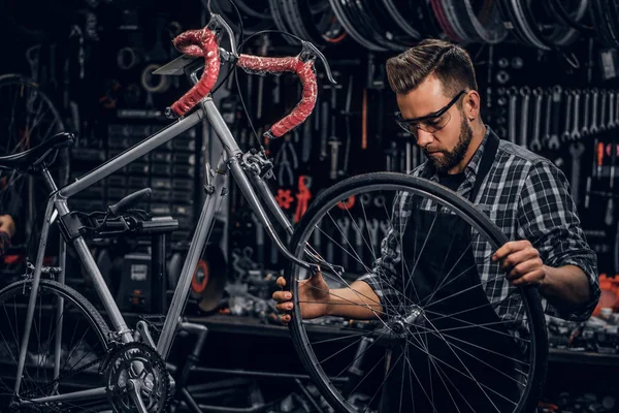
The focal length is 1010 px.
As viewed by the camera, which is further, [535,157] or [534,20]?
[534,20]

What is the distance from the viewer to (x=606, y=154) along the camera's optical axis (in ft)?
18.2

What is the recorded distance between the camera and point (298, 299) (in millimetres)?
3096

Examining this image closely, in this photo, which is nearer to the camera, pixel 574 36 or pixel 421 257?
pixel 421 257

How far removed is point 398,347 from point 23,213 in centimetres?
367

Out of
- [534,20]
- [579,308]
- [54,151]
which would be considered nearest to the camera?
[579,308]

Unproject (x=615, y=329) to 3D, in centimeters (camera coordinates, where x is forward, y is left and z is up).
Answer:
(506, -153, -62)

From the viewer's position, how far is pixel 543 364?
267cm

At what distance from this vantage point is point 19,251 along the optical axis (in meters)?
6.12

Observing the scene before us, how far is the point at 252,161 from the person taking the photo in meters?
3.20

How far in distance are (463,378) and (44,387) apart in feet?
5.45

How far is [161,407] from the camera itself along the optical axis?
11.2 feet

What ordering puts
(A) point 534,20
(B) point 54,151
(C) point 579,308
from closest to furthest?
(C) point 579,308, (B) point 54,151, (A) point 534,20

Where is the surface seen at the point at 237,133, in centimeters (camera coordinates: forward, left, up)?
(607, 43, 44)

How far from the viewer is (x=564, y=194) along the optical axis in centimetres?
298

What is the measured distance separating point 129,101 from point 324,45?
4.19ft

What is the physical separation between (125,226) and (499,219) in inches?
53.5

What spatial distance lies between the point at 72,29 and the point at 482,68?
2.51 metres

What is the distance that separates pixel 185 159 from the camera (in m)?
5.95

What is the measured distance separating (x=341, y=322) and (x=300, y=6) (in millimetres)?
1708

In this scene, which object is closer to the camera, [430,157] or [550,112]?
[430,157]

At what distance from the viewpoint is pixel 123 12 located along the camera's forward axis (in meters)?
6.14

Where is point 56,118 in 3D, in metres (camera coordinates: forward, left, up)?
(5.95, 1.49, 0.52)
